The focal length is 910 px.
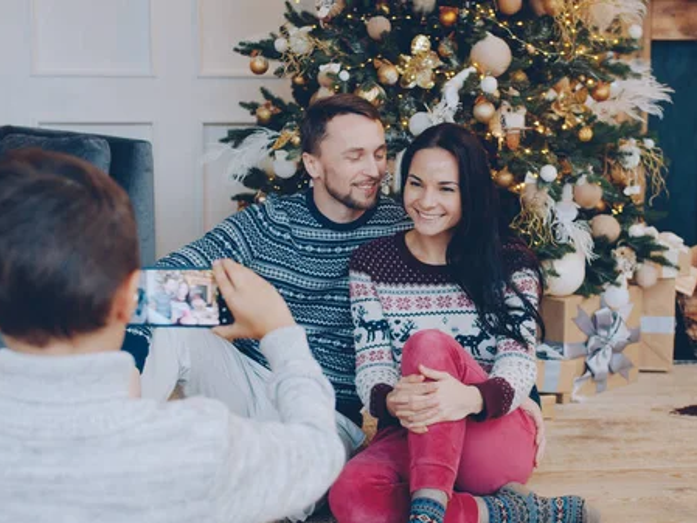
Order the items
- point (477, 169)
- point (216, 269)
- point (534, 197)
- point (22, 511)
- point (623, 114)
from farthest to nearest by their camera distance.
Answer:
point (623, 114)
point (534, 197)
point (477, 169)
point (216, 269)
point (22, 511)

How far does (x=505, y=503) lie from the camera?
1.55 m

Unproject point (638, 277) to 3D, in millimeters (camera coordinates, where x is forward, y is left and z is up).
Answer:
(2626, -840, -45)

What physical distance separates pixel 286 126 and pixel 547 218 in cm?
73

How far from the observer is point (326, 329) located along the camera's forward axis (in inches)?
75.6

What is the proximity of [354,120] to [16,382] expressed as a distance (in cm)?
124

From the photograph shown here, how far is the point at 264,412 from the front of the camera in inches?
70.8

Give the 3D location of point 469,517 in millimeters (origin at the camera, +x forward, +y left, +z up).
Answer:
(1513, -202, -426)

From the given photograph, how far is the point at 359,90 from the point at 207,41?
1278 mm

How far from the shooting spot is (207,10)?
3.34m

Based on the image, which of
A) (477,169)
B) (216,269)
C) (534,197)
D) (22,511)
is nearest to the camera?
(22,511)

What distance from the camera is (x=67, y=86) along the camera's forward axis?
3.32 meters

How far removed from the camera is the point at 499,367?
5.59 ft

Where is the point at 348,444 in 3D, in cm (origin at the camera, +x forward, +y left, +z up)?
(183, 0, -37)

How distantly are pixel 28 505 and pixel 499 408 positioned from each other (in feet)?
3.16

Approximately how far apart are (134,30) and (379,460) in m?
2.25

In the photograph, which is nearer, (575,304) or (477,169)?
(477,169)

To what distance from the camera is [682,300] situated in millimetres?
2877

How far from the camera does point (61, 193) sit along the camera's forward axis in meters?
0.78

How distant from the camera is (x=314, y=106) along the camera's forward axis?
201 centimetres

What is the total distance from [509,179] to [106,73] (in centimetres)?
175

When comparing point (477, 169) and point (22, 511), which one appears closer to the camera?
point (22, 511)

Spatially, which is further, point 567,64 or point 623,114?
point 623,114
